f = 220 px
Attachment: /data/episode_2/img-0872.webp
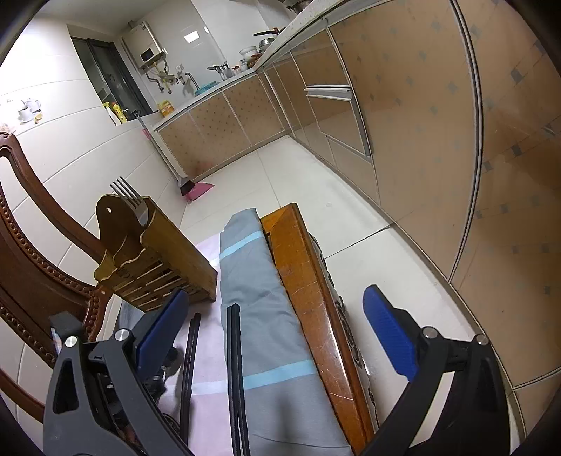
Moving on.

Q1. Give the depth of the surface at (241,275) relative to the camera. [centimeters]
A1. Somewhere near 28.5 centimeters.

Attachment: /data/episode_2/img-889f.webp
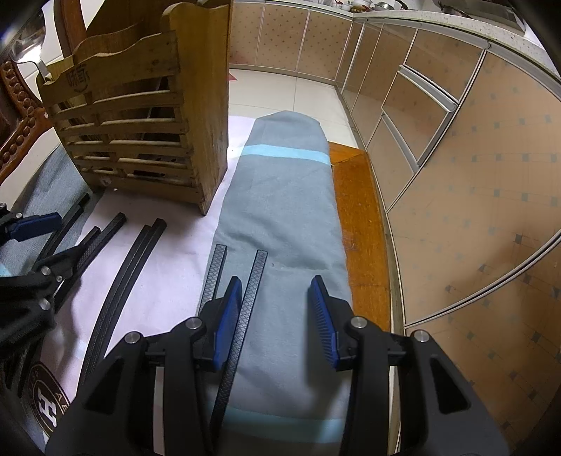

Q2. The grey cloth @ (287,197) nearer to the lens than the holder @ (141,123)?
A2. no

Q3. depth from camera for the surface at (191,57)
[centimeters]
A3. That's 6.8 centimeters.

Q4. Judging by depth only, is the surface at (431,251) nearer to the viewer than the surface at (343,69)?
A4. yes

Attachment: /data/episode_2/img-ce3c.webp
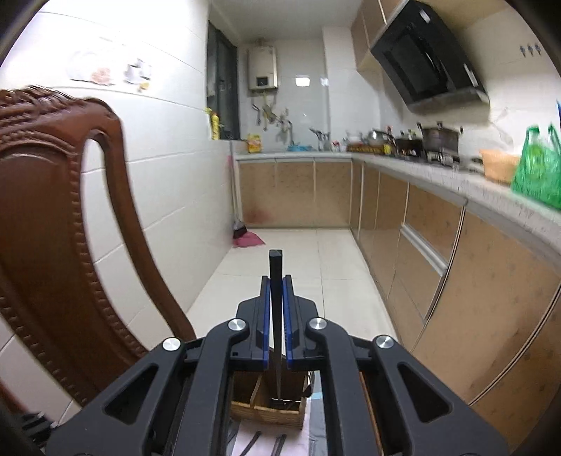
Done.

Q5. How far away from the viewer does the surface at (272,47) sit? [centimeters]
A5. Approximately 188.6 centimeters.

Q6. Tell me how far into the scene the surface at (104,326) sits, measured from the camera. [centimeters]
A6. It's roughly 21.0 centimeters from the lens.

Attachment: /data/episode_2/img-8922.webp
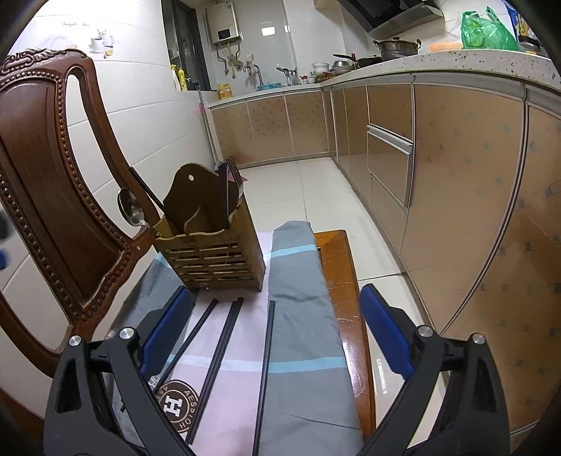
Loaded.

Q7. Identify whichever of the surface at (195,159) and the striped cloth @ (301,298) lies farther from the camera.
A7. That's the surface at (195,159).

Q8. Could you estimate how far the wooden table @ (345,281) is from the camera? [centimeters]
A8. It's roughly 31.6 centimeters from the lens.

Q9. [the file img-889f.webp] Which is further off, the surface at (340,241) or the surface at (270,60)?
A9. The surface at (270,60) lies farther out.

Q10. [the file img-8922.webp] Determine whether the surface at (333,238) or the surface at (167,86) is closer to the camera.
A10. The surface at (333,238) sits closer.

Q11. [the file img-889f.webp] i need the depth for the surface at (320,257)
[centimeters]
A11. It's 13.6 centimeters away.

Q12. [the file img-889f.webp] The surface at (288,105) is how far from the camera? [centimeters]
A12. Looks like 121.6 centimeters.

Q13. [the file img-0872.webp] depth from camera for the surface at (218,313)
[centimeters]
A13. Estimated at 26.3 centimeters.

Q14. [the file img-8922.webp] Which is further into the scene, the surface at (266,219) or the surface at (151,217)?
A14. I think the surface at (266,219).

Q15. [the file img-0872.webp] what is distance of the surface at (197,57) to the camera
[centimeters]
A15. That's 173.8 centimeters.

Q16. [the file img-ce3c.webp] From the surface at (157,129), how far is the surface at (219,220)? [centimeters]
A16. My estimate is 92.9 centimeters.

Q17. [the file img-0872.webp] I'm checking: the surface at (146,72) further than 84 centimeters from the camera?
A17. yes

